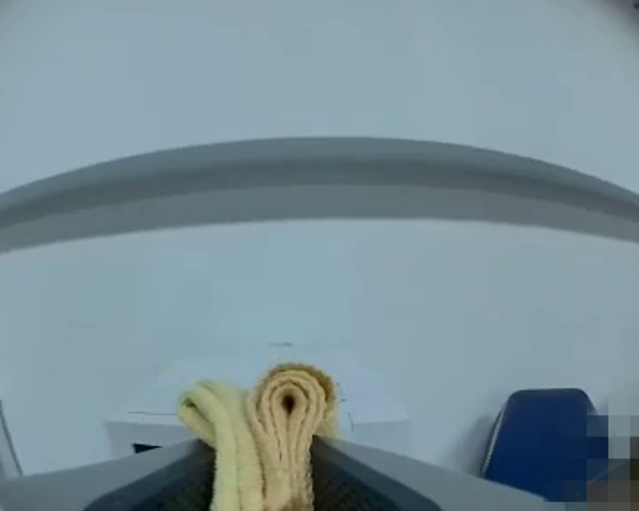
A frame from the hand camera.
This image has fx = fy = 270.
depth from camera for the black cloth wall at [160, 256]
I can't see the black cloth wall here.

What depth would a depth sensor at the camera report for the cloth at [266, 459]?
Maybe 7.4 cm.

